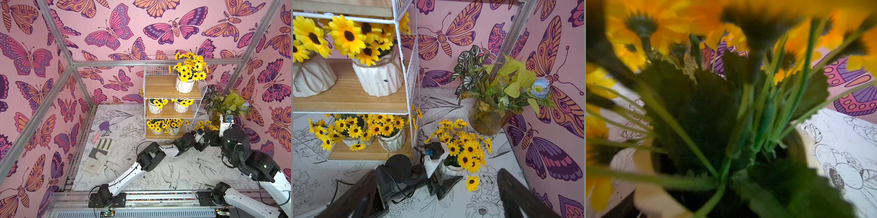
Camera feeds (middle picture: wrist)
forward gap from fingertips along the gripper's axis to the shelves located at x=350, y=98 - 7.0 in
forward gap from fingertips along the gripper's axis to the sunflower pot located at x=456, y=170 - 6.8 in
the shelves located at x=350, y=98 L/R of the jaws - left
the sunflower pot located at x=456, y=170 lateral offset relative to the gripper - right by 2.1 in
